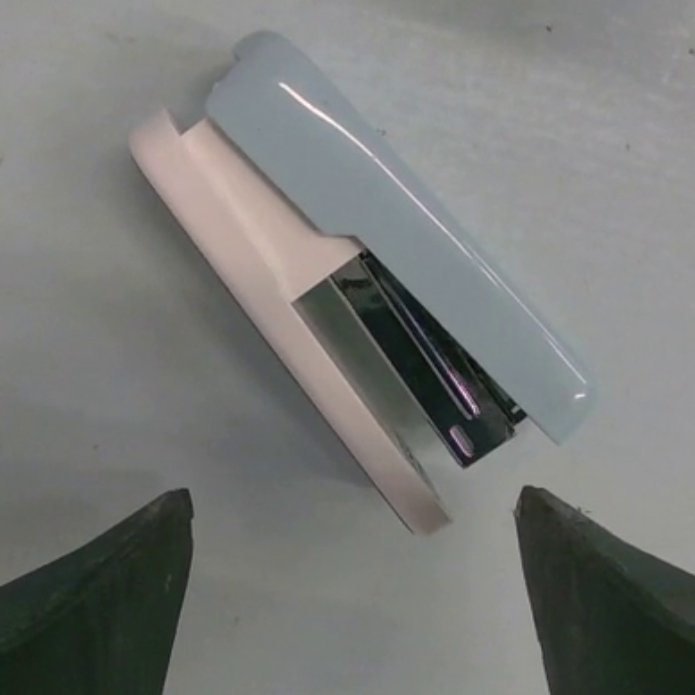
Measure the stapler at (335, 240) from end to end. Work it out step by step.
Actual size ≈ 9.5 cm
Opposite edges: (215, 86), (496, 447)
Size in pixels = √((496 - 215)² + (447 - 86)²) = 457 px
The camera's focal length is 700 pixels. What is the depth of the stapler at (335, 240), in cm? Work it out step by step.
Depth = focal length · actual size / size in pixels = 700 · 9.5 / 457 = 14.6 cm
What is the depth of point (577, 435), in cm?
18.0
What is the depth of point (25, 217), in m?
0.15
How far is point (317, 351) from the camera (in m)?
0.14
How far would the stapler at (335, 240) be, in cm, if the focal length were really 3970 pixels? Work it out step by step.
Depth = focal length · actual size / size in pixels = 3970 · 9.5 / 457 = 82.5 cm
